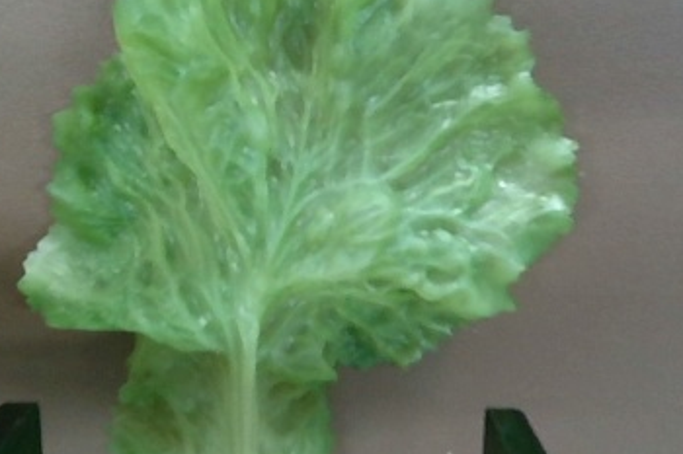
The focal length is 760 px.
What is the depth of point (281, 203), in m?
0.17
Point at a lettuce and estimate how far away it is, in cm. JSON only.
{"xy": [317, 168], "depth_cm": 16.6}
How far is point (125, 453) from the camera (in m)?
0.18
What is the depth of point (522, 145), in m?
0.17
